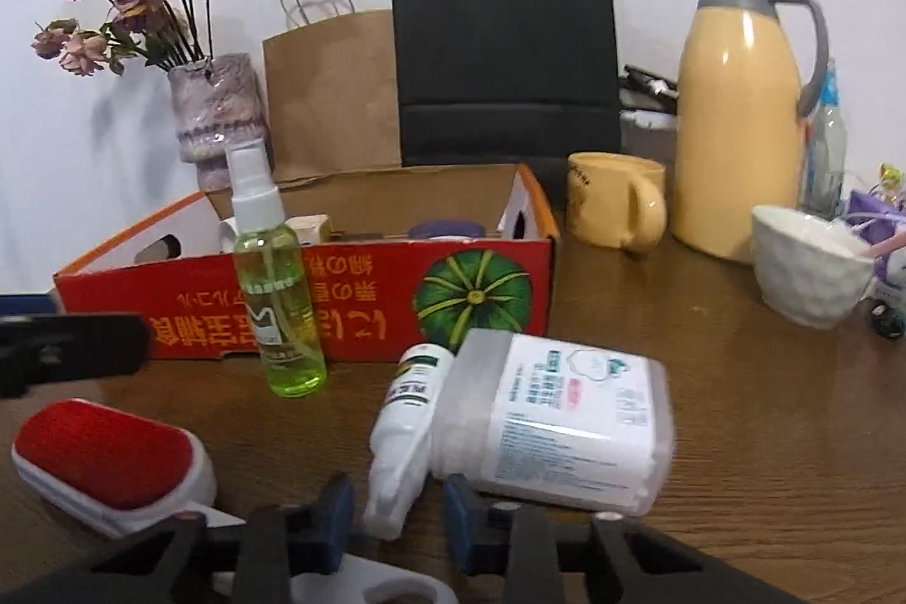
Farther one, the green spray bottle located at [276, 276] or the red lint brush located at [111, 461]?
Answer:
green spray bottle
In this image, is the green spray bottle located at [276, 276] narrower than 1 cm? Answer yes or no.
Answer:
No.
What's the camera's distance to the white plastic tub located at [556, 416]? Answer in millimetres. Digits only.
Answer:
150
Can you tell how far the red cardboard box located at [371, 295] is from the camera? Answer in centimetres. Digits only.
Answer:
23.7
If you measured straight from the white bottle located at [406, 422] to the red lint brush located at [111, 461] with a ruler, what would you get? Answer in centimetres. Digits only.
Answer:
12.4
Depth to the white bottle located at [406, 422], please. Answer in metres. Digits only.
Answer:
0.168
